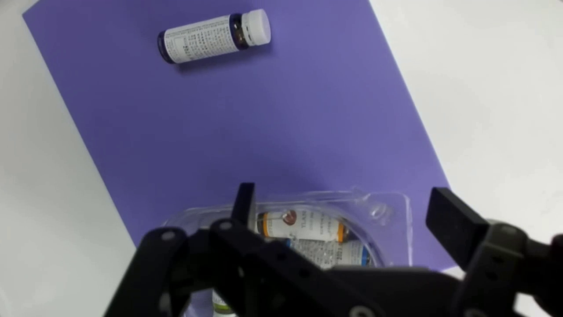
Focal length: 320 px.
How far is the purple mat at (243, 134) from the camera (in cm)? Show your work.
True size: about 28.8 cm
Endpoints: (81, 134), (426, 134)
Size in pixels = 426 - 81 = 345 px
Depth = focal length * true size / size in pixels = 320 * 28.8 / 345 = 26.7 cm
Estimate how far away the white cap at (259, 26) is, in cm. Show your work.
True size: about 1.8 cm
Endpoints: (243, 30), (269, 25)
Size in pixels = sqrt((269 - 243)^2 + (30 - 25)^2) = 26 px
Depth = focal length * true size / size in pixels = 320 * 1.8 / 26 = 22.2 cm
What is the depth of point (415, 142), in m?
0.22
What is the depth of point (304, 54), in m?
0.23
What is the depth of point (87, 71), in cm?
27.8
